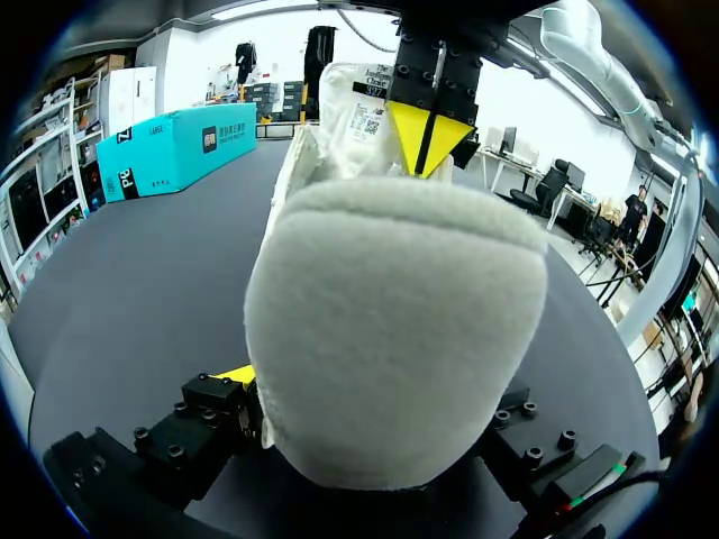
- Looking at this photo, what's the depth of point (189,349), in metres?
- 0.123 metres
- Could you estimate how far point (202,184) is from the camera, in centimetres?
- 35.6 centimetres
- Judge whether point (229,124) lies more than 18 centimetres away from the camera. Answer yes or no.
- Yes
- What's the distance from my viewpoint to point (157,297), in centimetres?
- 14.9 centimetres
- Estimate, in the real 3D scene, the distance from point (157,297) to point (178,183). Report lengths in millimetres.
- 291 millimetres
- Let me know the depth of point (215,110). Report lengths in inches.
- 13.8 inches
